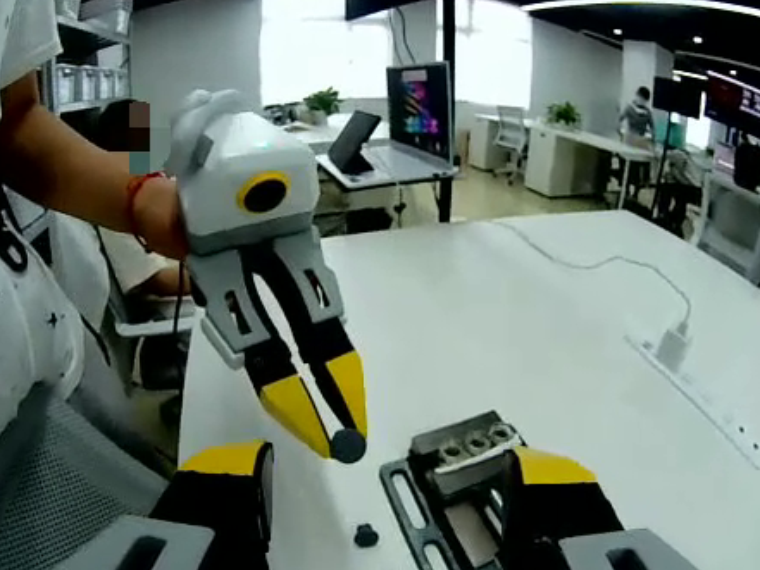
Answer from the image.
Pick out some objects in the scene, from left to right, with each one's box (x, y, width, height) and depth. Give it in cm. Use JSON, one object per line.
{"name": "white storage bin", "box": [98, 69, 17, 31], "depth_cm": 167.6}
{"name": "green potted plant", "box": [303, 88, 37, 38], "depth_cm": 279.8}
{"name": "black monitor", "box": [327, 110, 54, 66], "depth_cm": 81.6}
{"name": "black monitor", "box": [388, 62, 65, 102], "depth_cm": 80.3}
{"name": "white cabinet", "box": [469, 117, 38, 53], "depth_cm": 408.2}
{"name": "gray mesh chair", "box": [495, 105, 34, 79], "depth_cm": 367.9}
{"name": "white cabinet", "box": [526, 126, 77, 70], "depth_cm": 322.6}
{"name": "green potted plant", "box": [546, 102, 35, 25], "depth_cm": 329.7}
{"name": "white power adapter", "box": [655, 319, 34, 55], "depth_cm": 36.1}

